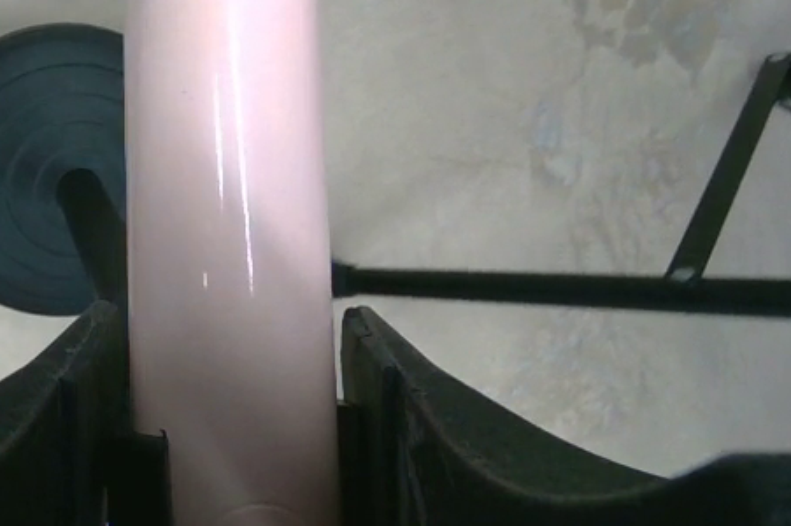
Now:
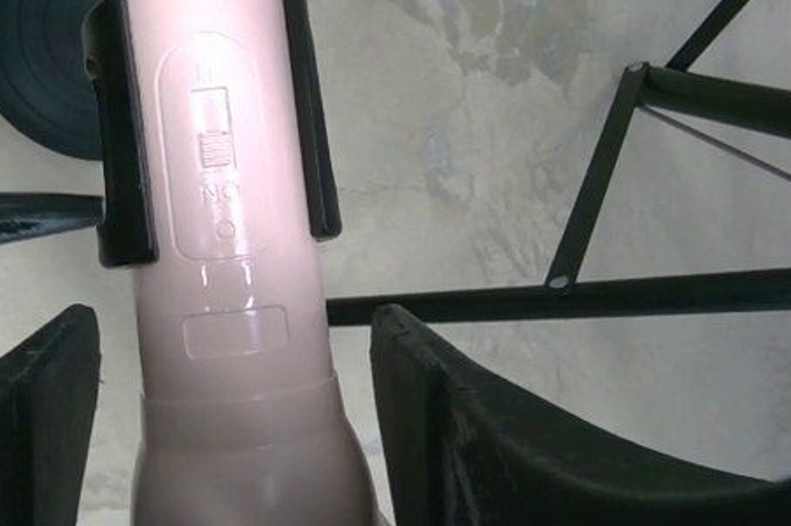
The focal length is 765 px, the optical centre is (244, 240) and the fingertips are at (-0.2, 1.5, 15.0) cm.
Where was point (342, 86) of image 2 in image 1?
[454, 49]
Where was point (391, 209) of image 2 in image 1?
[490, 186]
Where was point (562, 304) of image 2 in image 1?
[654, 298]
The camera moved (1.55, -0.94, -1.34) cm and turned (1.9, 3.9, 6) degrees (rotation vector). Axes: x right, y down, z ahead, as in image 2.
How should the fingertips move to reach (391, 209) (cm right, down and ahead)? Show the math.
In image 1: (490, 186)
Lens distortion: small
Without the rotation = (490, 186) rotated by (-1.9, -3.9, -6) degrees = (428, 190)
Parallax in x = 428 - 391 = 37 px
Pixels from centre = 428 - 244 = 184 px
Depth = (focal length · move right - pixels from centre · move ahead) / parallax = (765 · 1.55 - 184 · (-1.34)) / 37 = (1185.75 - (-246.56)) / 37 = 1432.31 / 37 = 38.7 cm
Right of the camera = (x - centre x) · depth / focal length = (391 - 244) · 38.7 / 765 = 7.4 cm
Down from the camera = (y - centre y) · depth / focal length = (209 - 240) · 38.7 / 765 = -1.6 cm
Offset = (right, down, depth) - fingertips = (7.4, -1.6, 38.7) - (-0.2, 1.5, 15.0) = (7.6, -3.1, 23.7) cm
Between the fingers? no
